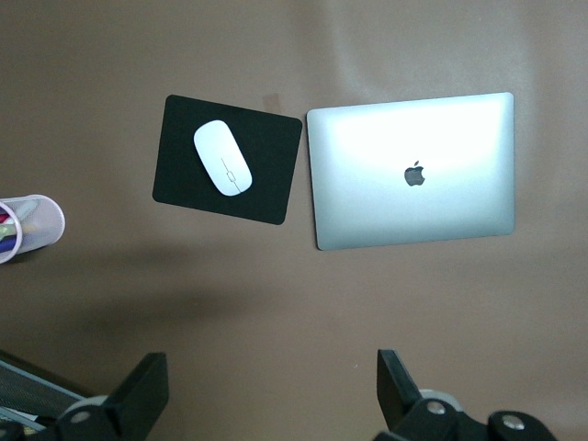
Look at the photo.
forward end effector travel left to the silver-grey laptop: 38 cm
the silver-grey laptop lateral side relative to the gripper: right
